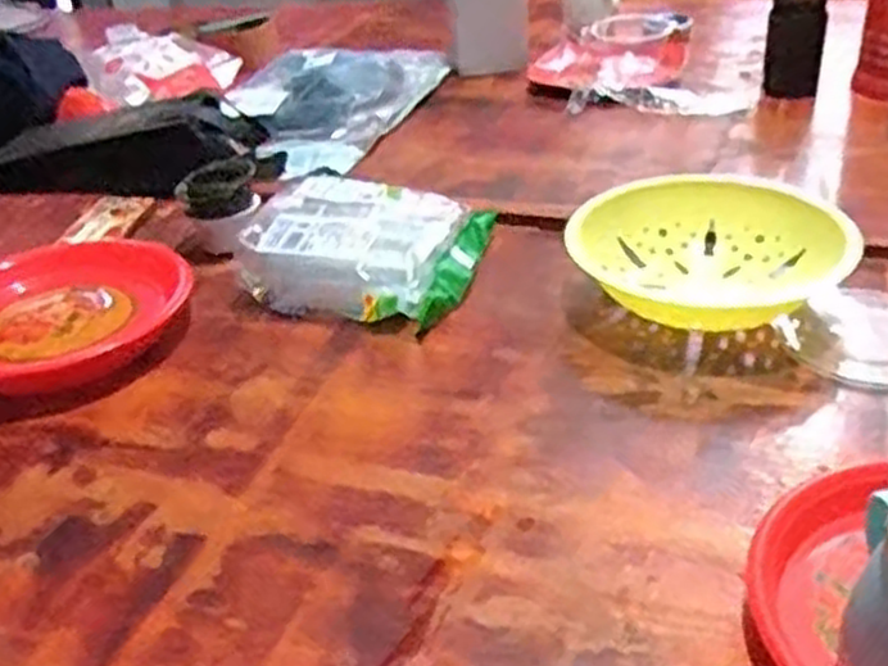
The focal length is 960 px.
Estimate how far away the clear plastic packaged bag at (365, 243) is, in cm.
97.9
